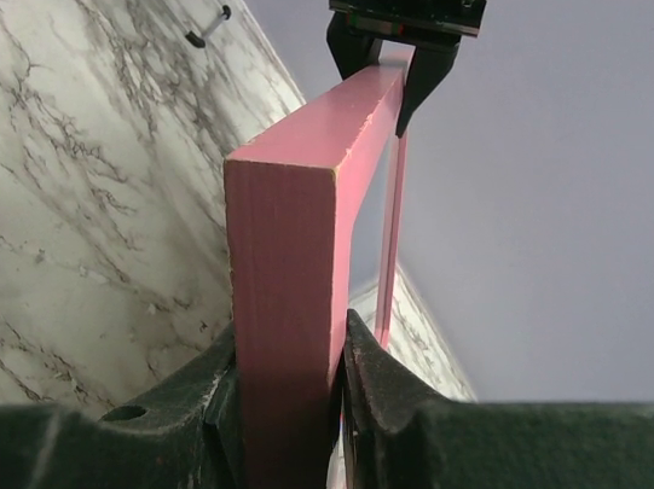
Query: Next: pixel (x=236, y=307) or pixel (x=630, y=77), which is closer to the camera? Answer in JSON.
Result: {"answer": "pixel (x=236, y=307)"}
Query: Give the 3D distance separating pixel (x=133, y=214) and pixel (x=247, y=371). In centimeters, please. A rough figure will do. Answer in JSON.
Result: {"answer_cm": 28}
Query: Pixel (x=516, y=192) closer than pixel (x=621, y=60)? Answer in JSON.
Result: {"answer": false}
